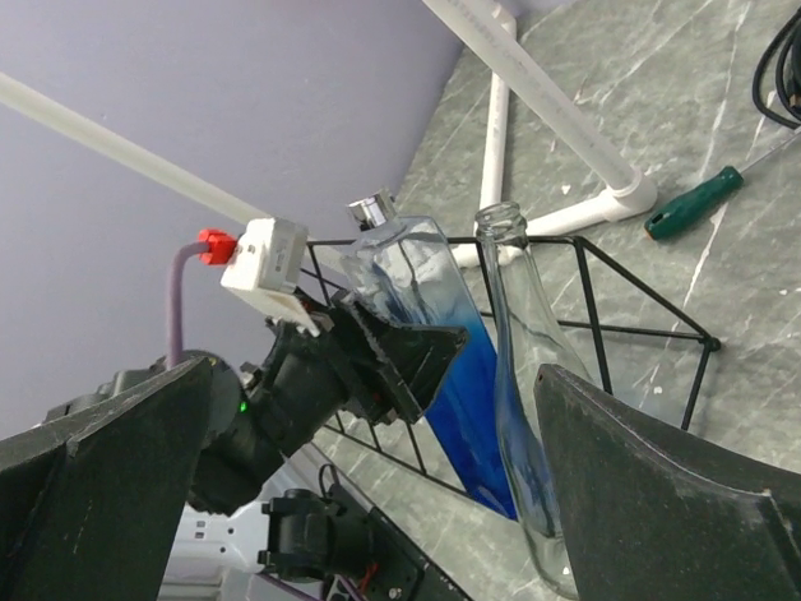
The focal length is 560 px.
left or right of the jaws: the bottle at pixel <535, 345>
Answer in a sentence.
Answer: Relative to my fingers, the bottle at pixel <535, 345> is on my right.
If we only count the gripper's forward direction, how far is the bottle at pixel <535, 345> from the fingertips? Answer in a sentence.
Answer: Along the tool axis, the bottle at pixel <535, 345> sits beyond the tool tip by 13.5 cm.
